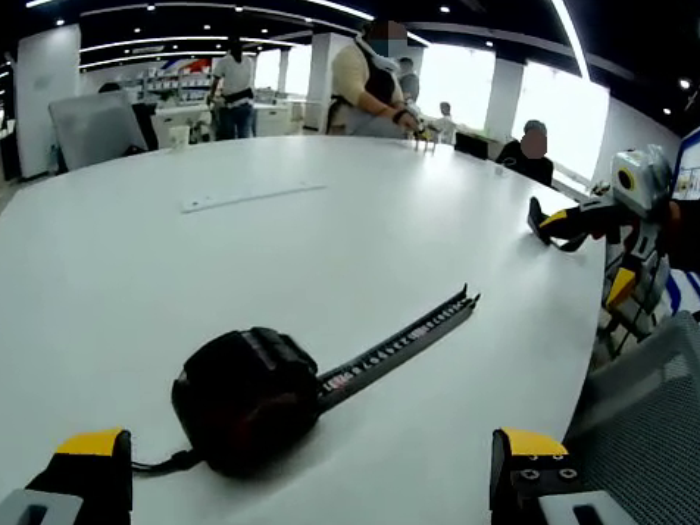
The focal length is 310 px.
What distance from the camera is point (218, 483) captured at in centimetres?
15.0

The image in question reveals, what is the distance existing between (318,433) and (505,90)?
5722 millimetres

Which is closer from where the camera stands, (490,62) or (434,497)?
(434,497)

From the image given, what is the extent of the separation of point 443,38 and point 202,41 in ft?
15.586

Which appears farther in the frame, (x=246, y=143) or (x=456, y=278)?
(x=246, y=143)

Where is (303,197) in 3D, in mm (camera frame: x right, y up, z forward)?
(-89, 128, 598)

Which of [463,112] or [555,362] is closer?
[555,362]

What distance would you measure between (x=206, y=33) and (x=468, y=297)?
6902 millimetres

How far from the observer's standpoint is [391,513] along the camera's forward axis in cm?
15.5

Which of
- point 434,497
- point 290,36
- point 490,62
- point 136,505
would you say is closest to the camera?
point 136,505

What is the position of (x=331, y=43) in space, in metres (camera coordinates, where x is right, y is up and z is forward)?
(-0.248, 4.434, 5.147)

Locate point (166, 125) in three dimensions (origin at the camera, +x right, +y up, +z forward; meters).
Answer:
(-1.725, 1.381, 2.441)

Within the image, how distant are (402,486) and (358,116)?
1585mm

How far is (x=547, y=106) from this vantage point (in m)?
3.818

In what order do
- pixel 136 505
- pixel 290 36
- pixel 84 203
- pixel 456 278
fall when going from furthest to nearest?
1. pixel 290 36
2. pixel 84 203
3. pixel 456 278
4. pixel 136 505

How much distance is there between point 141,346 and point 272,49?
747.0 cm

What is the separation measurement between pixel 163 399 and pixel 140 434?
37 millimetres

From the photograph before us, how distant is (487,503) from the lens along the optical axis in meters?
0.162

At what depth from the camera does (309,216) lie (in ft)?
1.704

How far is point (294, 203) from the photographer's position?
563 millimetres

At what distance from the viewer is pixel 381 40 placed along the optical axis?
1354mm

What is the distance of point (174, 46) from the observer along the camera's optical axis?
452.6cm

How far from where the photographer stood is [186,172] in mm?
671
